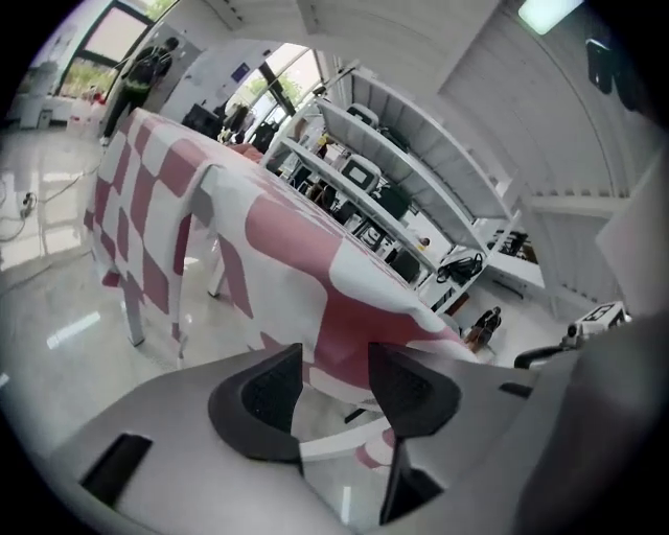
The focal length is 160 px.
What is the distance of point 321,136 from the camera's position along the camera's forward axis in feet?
3.435

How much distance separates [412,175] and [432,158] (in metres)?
0.526

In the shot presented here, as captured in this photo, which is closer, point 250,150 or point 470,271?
point 470,271

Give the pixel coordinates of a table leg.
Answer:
(132, 312)

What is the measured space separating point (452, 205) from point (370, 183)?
653 millimetres

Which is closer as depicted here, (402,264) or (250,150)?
(250,150)

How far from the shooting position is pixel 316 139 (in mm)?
1025

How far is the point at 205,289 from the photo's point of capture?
2.505ft

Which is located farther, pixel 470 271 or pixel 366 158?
pixel 366 158

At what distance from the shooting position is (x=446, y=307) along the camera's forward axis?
3.951 feet

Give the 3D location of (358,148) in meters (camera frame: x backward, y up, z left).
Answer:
(-1.362, 1.176, -0.224)

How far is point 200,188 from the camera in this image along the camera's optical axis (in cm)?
10.8

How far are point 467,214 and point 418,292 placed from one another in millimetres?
1125

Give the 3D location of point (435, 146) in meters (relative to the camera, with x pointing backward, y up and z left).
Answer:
(-1.079, 1.076, -0.899)

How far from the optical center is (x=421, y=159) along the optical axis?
1401 mm

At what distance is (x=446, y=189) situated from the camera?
4.849ft

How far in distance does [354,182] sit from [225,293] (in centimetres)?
118.5

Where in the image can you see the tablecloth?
[275,246]

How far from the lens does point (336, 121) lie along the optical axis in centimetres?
107.6
